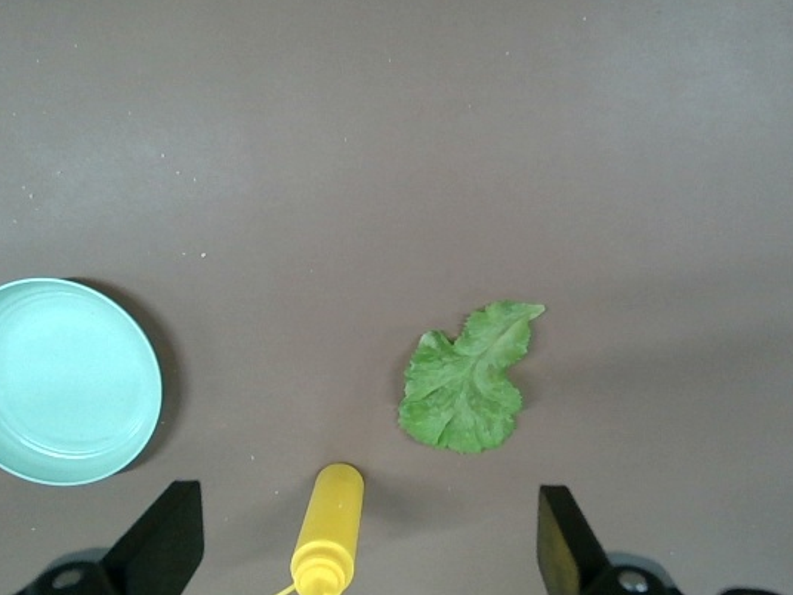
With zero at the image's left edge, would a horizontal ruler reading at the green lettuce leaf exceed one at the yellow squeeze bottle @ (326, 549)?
yes
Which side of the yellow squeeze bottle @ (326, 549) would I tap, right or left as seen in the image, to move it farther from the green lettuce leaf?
right
